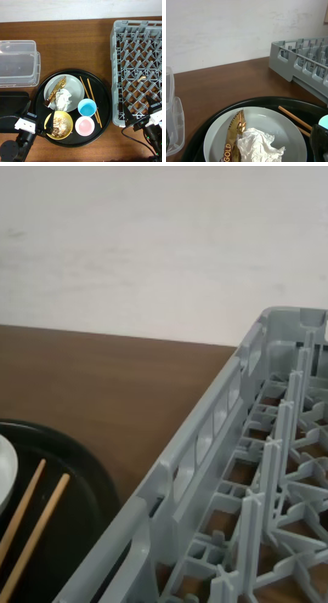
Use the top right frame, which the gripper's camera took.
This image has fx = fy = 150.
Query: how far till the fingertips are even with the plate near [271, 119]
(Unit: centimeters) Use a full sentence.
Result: Only counting the approach direction, the plate near [271, 119] is forward of the fingertip plane by 19.2 centimeters.
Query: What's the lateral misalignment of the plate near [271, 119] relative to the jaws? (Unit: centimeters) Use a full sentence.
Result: The left-right offset of the plate near [271, 119] with respect to the end effector is 7.2 centimeters right.
